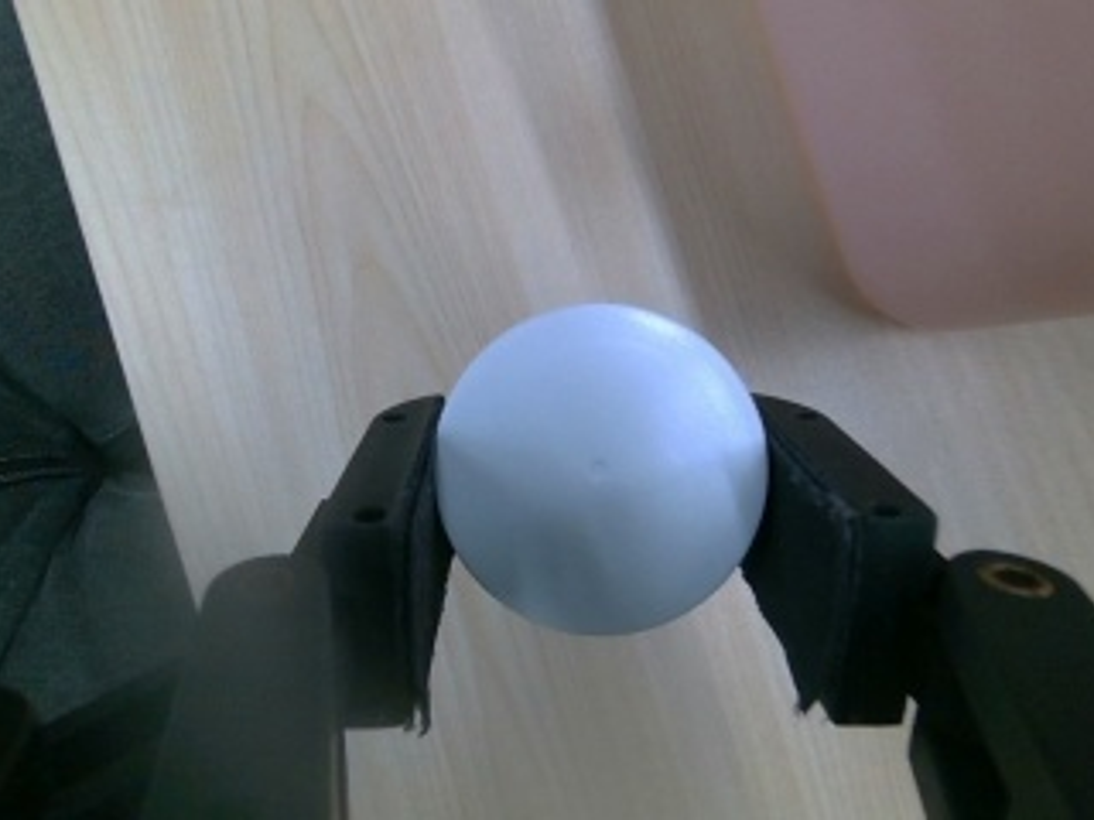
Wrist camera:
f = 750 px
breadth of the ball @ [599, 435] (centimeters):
3.8
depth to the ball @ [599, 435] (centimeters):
8.0
